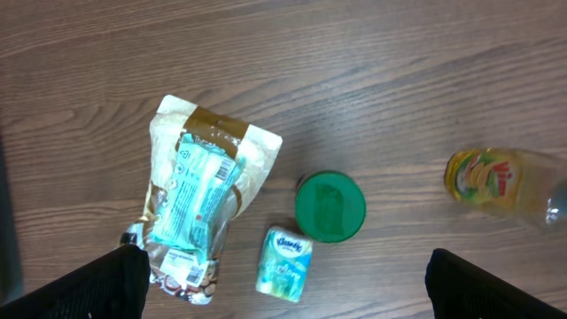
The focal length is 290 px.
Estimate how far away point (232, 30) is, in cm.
34.5
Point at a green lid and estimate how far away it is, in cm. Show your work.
Position in the image: (330, 199)
Edges: (330, 171), (330, 242)
Apparent size = 242 - 171 = 71 px
True size ≈ 6.5 cm
Depth = focal length × true size / apparent size = 290 × 6.5 / 71 = 26.5 cm
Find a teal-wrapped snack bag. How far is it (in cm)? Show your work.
Position in the image: (288, 248)
Edges: (275, 296), (292, 233)
Apparent size = √((292 - 275)² + (296 - 233)²) = 65 px
True size ≈ 7.6 cm
Depth = focal length × true size / apparent size = 290 × 7.6 / 65 = 33.9 cm
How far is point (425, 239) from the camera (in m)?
0.339
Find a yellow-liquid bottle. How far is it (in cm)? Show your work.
Position in the image: (508, 181)
Edges: (501, 214), (515, 150)
Apparent size = √((515 - 501)² + (214 - 150)²) = 66 px
True size ≈ 5.7 cm
Depth = focal length × true size / apparent size = 290 × 5.7 / 66 = 25.0 cm
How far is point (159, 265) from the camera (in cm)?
32.4
